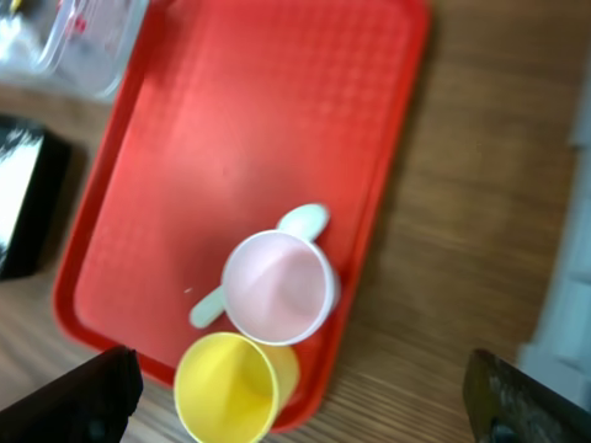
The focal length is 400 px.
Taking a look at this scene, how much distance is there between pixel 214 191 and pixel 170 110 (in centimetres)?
10.9

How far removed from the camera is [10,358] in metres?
0.437

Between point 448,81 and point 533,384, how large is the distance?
12.45 inches

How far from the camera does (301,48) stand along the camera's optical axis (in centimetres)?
38.5

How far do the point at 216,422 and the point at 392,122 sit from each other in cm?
27.1

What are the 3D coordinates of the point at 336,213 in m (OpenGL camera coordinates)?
(0.036, 0.007, -0.347)

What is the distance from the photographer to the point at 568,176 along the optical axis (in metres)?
0.298

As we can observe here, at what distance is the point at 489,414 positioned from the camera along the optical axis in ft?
0.268

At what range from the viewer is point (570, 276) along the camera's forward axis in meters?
0.242

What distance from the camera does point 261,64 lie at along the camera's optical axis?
0.396 metres

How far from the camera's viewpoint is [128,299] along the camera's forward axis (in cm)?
40.0

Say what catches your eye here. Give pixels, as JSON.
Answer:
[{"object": "clear tub", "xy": [92, 49]}]

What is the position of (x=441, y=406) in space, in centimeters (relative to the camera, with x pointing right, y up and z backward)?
(11.0, -14.0, -30.0)

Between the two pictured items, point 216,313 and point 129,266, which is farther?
point 129,266

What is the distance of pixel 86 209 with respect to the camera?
0.423 metres

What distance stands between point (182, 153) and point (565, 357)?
1.171 feet

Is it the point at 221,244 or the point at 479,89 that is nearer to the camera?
the point at 479,89

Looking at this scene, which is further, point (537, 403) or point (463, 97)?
point (463, 97)
